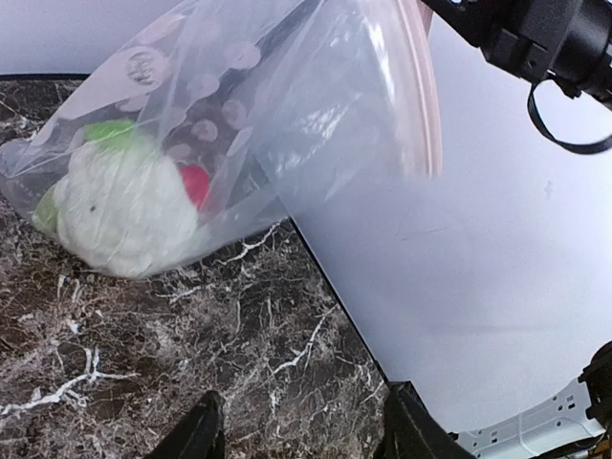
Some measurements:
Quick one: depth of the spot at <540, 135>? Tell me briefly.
The camera is 0.394 m from the spot at <540, 135>.
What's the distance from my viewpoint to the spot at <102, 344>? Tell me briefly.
I'd estimate 0.258 m.
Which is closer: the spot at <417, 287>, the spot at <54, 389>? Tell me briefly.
That's the spot at <54, 389>.
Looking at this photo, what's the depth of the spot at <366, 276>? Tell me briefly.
Around 0.603 m.
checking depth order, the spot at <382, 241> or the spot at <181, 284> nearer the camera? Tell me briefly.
The spot at <181, 284>.
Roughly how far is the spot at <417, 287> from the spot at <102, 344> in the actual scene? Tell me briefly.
I get 0.495 m.
